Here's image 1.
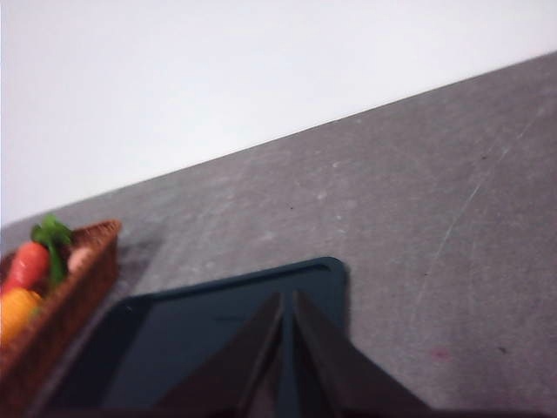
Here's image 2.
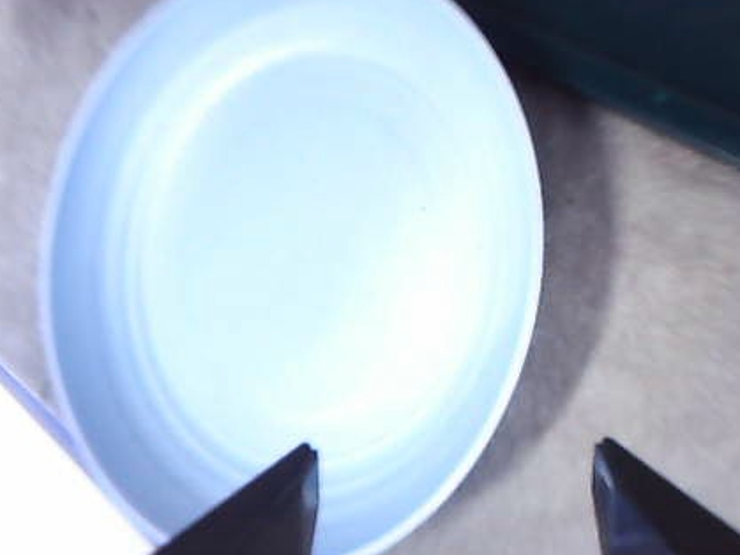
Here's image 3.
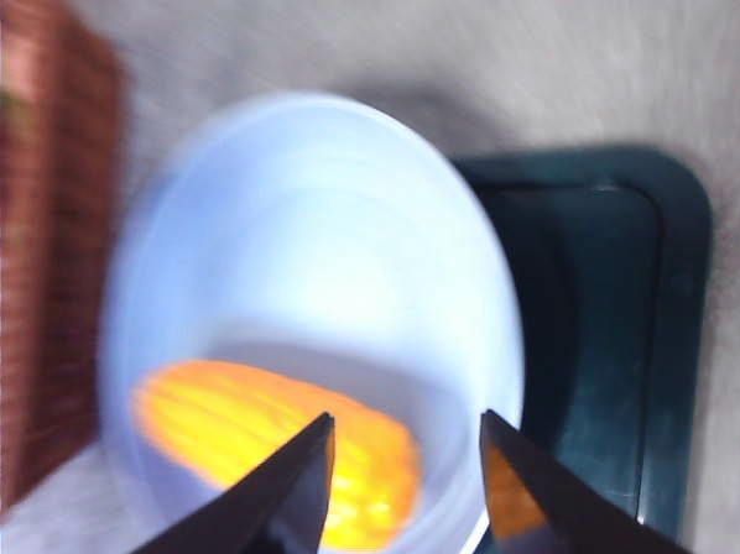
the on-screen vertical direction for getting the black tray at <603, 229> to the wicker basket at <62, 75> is up
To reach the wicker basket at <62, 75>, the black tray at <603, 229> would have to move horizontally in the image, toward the left.
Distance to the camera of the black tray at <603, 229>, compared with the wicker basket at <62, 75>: closer.
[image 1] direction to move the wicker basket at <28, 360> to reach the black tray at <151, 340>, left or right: right
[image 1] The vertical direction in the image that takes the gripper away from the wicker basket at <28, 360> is up.
